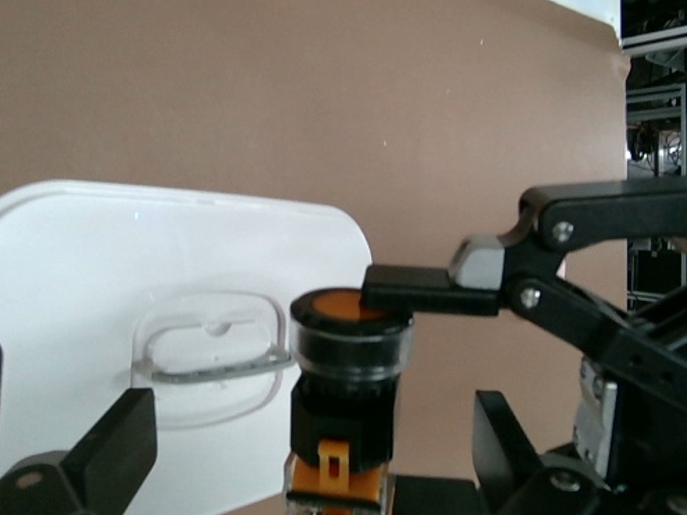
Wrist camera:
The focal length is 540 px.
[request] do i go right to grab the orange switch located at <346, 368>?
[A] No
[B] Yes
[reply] [B]
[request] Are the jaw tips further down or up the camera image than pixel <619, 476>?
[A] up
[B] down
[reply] [A]
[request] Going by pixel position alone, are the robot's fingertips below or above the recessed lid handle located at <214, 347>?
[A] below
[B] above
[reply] [A]
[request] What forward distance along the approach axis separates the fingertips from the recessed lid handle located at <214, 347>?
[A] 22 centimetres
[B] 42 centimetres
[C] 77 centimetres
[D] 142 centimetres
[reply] [A]
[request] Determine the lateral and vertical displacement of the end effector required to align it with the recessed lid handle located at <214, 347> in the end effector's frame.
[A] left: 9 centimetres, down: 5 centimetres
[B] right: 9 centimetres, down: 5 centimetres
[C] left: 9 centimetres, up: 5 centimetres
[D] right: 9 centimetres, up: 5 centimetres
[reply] [A]
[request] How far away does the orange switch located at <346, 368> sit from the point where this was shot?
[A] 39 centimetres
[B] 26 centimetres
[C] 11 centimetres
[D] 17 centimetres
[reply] [D]
